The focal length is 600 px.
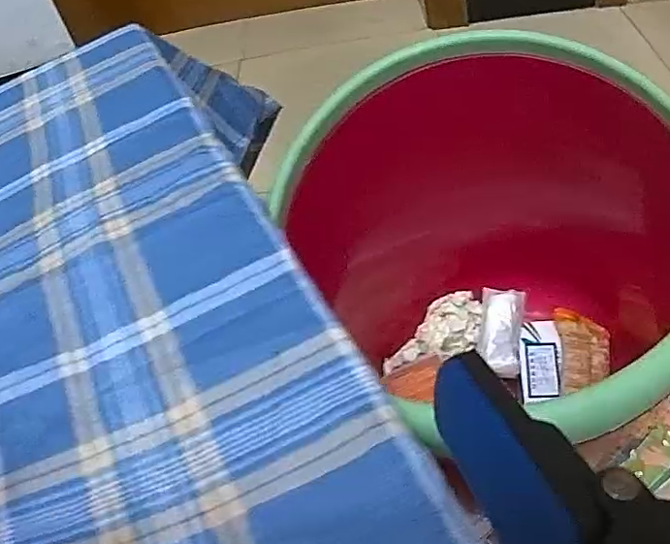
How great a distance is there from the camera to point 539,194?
407mm

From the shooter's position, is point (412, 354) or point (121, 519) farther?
point (412, 354)

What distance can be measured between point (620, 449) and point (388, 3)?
4.371 ft

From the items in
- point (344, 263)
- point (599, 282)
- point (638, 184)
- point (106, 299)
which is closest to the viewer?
point (106, 299)

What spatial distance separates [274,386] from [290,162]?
151 millimetres

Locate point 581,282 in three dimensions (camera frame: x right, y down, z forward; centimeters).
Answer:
(19.9, 1.4, 45.1)

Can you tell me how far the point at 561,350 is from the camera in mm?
448

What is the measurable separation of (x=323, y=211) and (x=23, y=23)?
1.351 metres

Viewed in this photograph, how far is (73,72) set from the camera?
1.325ft

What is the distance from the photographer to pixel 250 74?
1368mm

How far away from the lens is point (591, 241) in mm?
411

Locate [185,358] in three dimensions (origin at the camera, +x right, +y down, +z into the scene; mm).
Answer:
(-57, 34, 224)

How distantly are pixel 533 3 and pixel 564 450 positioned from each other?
144.1cm

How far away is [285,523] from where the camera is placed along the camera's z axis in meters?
0.178

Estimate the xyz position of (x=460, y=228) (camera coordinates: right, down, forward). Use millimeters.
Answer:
(95, -30, 442)

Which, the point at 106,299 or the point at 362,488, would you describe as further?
the point at 106,299

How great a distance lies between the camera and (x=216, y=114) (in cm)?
51.2

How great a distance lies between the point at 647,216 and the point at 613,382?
176 millimetres

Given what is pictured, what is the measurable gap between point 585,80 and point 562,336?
21.1 cm

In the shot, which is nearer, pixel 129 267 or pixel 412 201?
pixel 129 267

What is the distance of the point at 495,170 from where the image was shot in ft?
1.315

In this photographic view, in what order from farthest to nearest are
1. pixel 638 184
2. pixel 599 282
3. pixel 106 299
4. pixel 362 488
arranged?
pixel 599 282, pixel 638 184, pixel 106 299, pixel 362 488

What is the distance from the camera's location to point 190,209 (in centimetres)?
27.6
